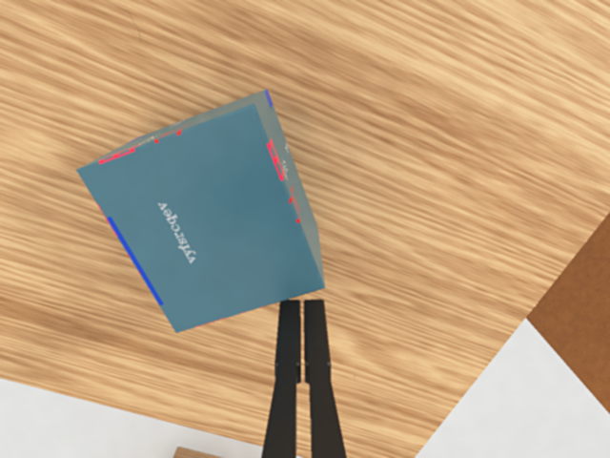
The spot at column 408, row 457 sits 166 millimeters from the gripper's fingertips.
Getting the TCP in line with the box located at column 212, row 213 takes 27 millimeters to the left and 41 millimeters up.
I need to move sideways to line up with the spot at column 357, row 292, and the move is 28 millimeters to the right.
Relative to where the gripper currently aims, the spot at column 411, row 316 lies 56 millimeters to the right and 35 millimeters down.
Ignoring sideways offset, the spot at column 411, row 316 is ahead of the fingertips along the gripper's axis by 44 millimeters.
